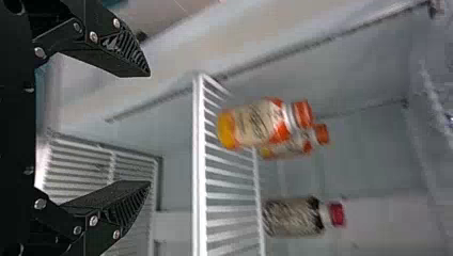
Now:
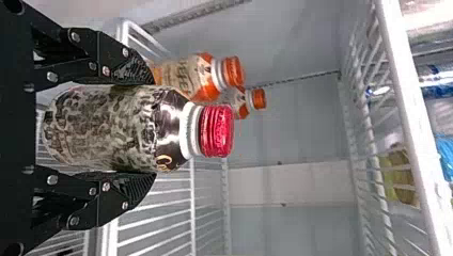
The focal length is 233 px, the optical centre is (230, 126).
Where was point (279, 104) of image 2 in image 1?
[338, 135]
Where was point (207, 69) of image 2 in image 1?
[279, 114]
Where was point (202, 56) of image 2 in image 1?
[273, 101]
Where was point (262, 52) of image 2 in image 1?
[321, 88]
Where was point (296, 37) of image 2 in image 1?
[358, 72]
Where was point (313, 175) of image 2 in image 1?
[386, 212]
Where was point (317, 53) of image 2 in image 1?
[380, 84]
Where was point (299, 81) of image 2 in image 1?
[358, 111]
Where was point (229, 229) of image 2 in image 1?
out of view
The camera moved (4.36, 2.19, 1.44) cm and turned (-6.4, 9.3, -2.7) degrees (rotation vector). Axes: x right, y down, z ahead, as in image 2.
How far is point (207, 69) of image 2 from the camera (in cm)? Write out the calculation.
Same point in image 1: (279, 114)
Lens distortion: small
With the camera's turn undone = (279, 114) rotated by (6.4, -9.3, 2.7) degrees = (242, 90)
Parallax in x = 242 − 207 = 35 px
Pixels from centre = 242 − 230 = 12 px
Depth = (focal length × move right − pixels from centre × move ahead) / parallax = (233 × 4.36 − 12 × 1.44) / 35 = (1015.88 − 17.28) / 35 = 998.6 / 35 = 28.5 cm
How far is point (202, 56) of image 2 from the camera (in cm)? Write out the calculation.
Same point in image 1: (273, 101)
Lens distortion: small
With the camera's turn undone = (273, 101) rotated by (6.4, -9.3, 2.7) degrees = (237, 76)
Parallax in x = 237 − 202 = 35 px
Pixels from centre = 237 − 230 = 7 px
Depth = (focal length × move right − pixels from centre × move ahead) / parallax = (233 × 4.36 − 7 × 1.44) / 35 = (1015.88 − 10.08) / 35 = 1005.8 / 35 = 28.7 cm
